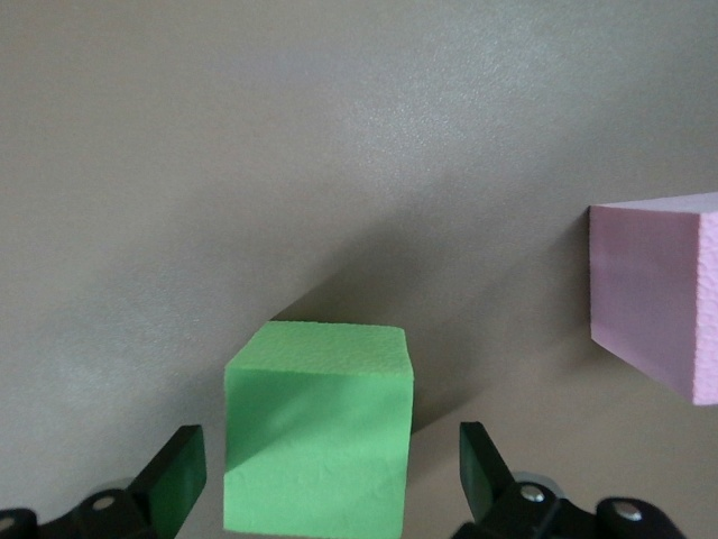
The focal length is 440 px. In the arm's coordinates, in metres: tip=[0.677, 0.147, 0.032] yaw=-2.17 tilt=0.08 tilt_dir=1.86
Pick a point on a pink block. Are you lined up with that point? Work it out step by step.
Pink block: at (654, 247)
Where the gripper would land: (333, 429)
Offset right in the picture ≈ 0.111 m
Offset up in the picture ≈ 0.068 m
Picture right, in the arm's axes = (cos(yaw), sin(yaw)) = (cos(-2.17), sin(-2.17)) = (-0.564, -0.826)
Picture up, in the arm's axes = (-sin(yaw), cos(yaw)) = (0.826, -0.564)
Move = offset right * picture right + offset up * picture up = 0.111 * (-0.564, -0.826) + 0.068 * (0.826, -0.564) = (-0.006, -0.130) m
New position = tip + move = (0.677, 0.147) + (-0.006, -0.130) = (0.671, 0.017) m
Length of the move = sqrt((-0.006)^2 + (-0.130)^2) = 0.130 m
Lined up (within 0.02 m)? 0.130 >= 0.02, so no
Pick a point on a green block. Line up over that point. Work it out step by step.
Green block: at (320, 393)
Where the gripper would land: (333, 429)
Offset right in the picture ≈ -0.001 m
Offset up in the picture ≈ 0.025 m
Picture right, in the arm's axes = (cos(yaw), sin(yaw)) = (cos(-2.17), sin(-2.17)) = (-0.564, -0.826)
Picture up, in the arm's axes = (-sin(yaw), cos(yaw)) = (0.826, -0.564)
Move = offset right * picture right + offset up * picture up = -0.001 * (-0.564, -0.826) + 0.025 * (0.826, -0.564) = (0.021, -0.013) m
New position = tip + move = (0.677, 0.147) + (0.021, -0.013) = (0.698, 0.134) m
Length of the move = sqrt(0.021^2 + (-0.013)^2) = 0.025 m
Already lined up (within 0.02 m)? 0.025 >= 0.02, so no
